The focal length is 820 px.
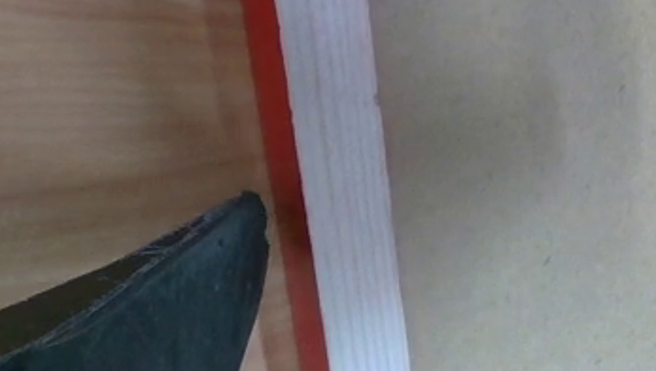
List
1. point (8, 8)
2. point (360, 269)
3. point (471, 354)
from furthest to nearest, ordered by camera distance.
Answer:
point (471, 354) → point (360, 269) → point (8, 8)

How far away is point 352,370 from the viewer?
0.528ft

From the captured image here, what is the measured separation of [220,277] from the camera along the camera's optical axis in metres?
0.133

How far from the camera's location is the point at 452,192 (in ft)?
0.550

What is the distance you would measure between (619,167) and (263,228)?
0.085 m

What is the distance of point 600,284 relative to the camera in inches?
7.54

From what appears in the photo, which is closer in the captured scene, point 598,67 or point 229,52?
point 229,52

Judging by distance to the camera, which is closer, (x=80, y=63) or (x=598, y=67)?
(x=80, y=63)

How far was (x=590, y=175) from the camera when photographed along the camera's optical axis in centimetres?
18.1

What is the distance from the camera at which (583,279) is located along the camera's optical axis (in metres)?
0.189

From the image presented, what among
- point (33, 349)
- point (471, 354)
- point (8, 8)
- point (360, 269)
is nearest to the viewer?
point (33, 349)

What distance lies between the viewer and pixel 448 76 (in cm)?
15.9

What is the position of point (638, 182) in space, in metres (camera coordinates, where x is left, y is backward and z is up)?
(-0.074, -0.187, 0.000)

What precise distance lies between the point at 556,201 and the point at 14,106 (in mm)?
108

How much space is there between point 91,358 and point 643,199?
0.455ft

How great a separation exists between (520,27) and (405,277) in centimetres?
5.6

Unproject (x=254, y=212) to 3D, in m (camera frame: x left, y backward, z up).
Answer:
(0.012, -0.150, -0.005)

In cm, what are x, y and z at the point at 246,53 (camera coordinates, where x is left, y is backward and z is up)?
(1.4, -15.2, 2.4)

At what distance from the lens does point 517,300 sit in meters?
0.182

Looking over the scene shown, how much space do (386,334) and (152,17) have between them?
0.073m

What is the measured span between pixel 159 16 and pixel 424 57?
4.8 cm

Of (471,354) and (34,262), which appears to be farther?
(471,354)

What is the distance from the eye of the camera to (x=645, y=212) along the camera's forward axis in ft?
0.627
